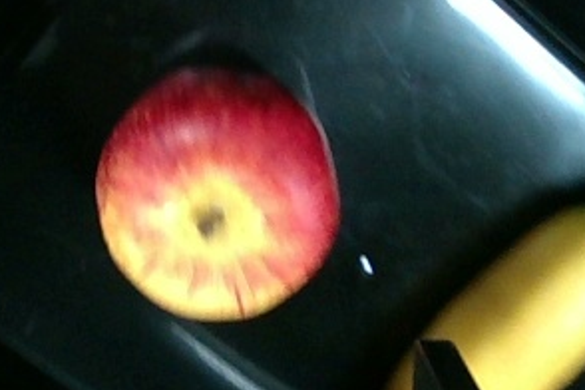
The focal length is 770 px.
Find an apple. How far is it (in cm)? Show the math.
Position in the image: (217, 192)
Edge pixels: (131, 107), (305, 281)
Size in pixels = sqrt((305 - 131)^2 + (281 - 107)^2) = 246 px
Physical size: about 7.1 cm
Depth = focal length * physical size / size in pixels = 770 * 7.1 / 246 = 22.2 cm
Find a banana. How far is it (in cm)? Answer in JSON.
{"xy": [572, 285], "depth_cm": 24.7}
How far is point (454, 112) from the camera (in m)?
0.273
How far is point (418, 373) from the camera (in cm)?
14.7
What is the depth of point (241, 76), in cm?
27.1
